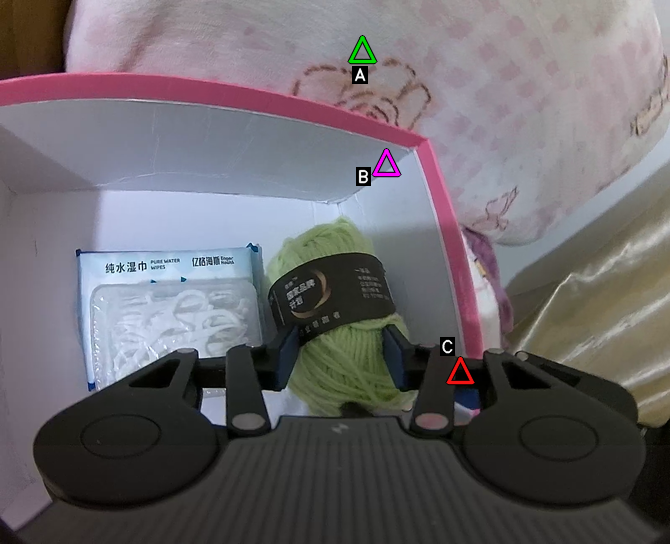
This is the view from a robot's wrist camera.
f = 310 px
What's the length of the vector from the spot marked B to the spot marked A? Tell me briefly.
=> 8.6 cm or so.
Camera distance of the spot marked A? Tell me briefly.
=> Maybe 14.1 cm.
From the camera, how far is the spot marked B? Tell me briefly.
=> It's roughly 21.1 cm from the lens.
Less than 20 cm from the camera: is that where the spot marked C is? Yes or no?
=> Yes.
